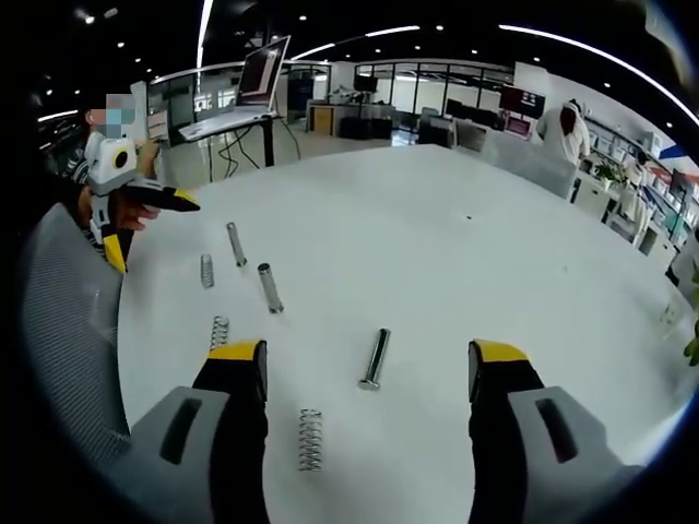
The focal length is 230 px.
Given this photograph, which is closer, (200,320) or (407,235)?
(200,320)

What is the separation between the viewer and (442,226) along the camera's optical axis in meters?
0.421

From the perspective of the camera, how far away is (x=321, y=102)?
14.190 ft

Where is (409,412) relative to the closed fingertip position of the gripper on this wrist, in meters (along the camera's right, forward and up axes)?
(0.036, 0.024, -0.066)

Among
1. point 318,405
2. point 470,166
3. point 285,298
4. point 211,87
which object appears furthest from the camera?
point 211,87

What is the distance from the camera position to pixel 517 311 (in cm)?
24.3

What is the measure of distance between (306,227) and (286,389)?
26.9 cm

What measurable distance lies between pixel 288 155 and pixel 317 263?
3.027m

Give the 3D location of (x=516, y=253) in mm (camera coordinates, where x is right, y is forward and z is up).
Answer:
(293, 360, -3)

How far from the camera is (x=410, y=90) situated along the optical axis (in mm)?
4359

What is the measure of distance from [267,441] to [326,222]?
339mm

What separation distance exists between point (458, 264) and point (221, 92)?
6102 mm

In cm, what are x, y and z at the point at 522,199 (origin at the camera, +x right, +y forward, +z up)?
(56.3, 63.7, 18.2)

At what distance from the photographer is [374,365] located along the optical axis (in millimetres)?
179

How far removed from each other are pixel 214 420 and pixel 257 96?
0.795 m

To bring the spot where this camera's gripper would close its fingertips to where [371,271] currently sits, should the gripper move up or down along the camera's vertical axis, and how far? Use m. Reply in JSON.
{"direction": "up", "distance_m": 0.037}

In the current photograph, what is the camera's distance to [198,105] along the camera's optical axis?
3.616 metres

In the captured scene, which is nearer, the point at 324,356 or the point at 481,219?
the point at 324,356

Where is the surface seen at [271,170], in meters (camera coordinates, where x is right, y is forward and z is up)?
(-0.255, 0.616, 0.238)

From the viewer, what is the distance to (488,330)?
0.220 meters

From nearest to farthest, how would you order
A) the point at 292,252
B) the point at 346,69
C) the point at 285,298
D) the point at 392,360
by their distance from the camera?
the point at 392,360 → the point at 285,298 → the point at 292,252 → the point at 346,69

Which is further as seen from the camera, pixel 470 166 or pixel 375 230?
pixel 470 166

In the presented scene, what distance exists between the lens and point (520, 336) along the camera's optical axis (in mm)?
209

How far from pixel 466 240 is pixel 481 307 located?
16.5cm

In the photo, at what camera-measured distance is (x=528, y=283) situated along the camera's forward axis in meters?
0.290

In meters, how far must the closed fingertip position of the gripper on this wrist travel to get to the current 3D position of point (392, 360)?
0.080

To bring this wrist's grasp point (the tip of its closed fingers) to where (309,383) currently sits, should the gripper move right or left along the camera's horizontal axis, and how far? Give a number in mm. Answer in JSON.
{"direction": "left", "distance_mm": 45}
